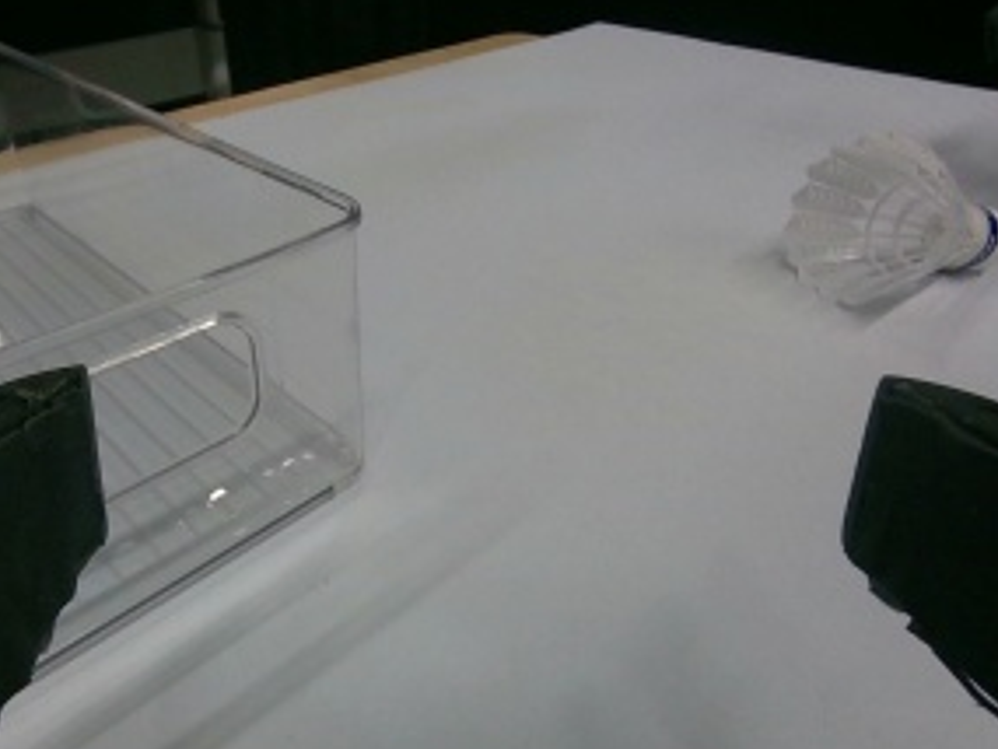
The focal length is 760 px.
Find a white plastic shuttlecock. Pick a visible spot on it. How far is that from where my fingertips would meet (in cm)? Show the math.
Where the fingertips would meet: pixel (470, 385), depth ≈ 11.2 cm
White plastic shuttlecock: pixel (884, 229), depth ≈ 28.8 cm
Ahead = object depth - fingertip depth = 28.8 - 11.2 = 17.6 cm
Right of the fingertips ≈ 17.4 cm
Down from the fingertips ≈ -5.6 cm
Straight-line distance = sqrt(ahead^2 + right^2 + down^2) = sqrt(17.6^2 + 17.4^2 + (-5.6)^2) = 25.4 cm
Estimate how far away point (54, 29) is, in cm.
161.6
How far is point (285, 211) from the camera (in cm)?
18.9
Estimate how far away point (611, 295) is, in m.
0.292
